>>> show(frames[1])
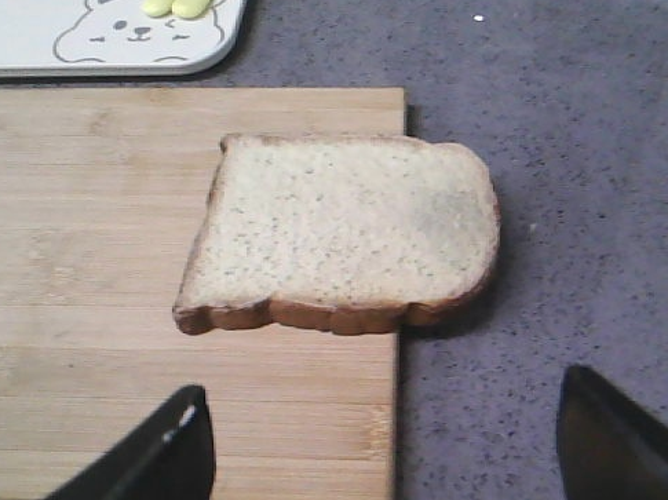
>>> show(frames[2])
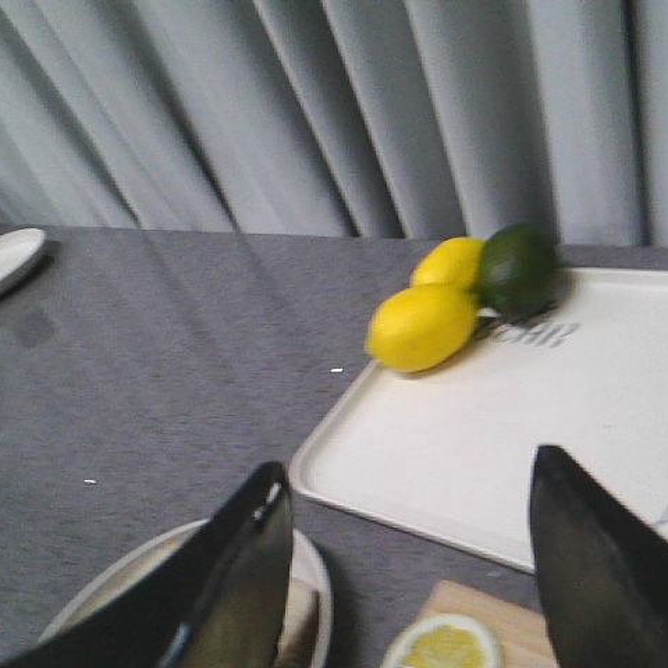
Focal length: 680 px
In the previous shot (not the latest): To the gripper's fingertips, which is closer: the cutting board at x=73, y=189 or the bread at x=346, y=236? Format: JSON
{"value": "bread"}
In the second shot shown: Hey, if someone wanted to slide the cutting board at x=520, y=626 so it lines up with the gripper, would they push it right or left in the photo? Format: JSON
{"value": "left"}
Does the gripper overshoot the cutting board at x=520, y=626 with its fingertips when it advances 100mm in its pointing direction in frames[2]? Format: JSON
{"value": false}
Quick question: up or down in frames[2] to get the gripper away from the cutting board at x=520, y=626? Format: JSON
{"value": "up"}
